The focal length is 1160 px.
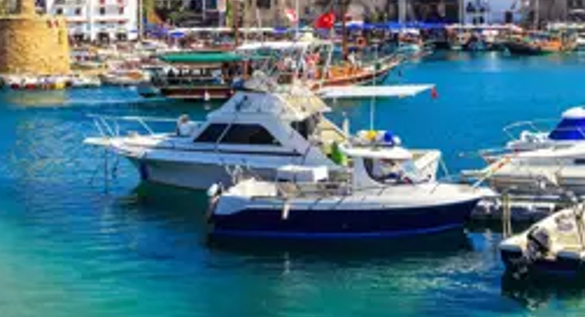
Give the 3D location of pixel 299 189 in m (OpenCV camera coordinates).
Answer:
(0.16, 0.67, 24.94)

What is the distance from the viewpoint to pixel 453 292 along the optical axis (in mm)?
20402

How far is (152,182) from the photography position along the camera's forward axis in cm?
3090

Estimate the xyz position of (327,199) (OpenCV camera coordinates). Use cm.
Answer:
(74, 85, 2439)

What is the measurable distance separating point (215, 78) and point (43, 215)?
3223 centimetres

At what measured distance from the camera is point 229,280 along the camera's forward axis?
71.1 feet

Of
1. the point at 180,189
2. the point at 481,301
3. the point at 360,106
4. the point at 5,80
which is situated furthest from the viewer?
the point at 5,80

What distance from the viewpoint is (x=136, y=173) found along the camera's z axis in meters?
33.3

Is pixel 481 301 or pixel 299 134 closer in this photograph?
pixel 481 301

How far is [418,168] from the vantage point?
26681 millimetres

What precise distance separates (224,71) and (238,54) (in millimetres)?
7061

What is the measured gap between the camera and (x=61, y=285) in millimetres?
21318

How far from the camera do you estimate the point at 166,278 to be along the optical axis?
71.7 ft

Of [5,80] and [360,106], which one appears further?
[5,80]

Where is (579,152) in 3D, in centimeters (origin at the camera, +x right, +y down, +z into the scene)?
(703, -14, 2821)

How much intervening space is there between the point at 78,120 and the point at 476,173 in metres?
26.6

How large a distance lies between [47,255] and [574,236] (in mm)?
10477

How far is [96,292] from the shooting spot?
20.8 m

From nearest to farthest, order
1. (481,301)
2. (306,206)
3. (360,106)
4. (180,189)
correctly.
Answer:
(481,301) → (306,206) → (180,189) → (360,106)

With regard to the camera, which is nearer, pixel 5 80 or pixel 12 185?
pixel 12 185

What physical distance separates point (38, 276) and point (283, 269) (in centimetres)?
460

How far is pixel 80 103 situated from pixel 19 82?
10.5 m

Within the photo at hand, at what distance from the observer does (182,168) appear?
29.8m
